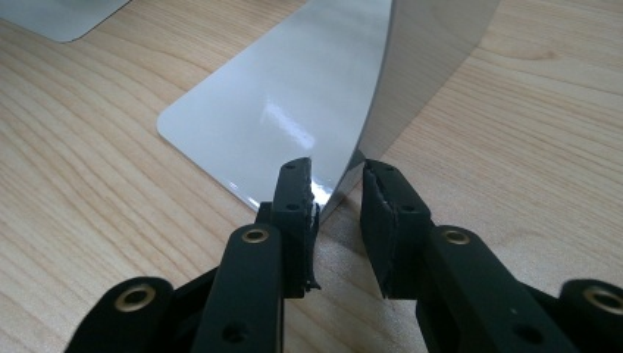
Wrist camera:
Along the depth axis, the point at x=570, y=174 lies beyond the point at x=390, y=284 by 4.2 centimeters.
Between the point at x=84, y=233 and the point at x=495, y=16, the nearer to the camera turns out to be the point at x=84, y=233.
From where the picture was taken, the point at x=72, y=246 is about 11.0 centimeters away.
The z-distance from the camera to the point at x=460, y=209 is 11.2 centimeters.
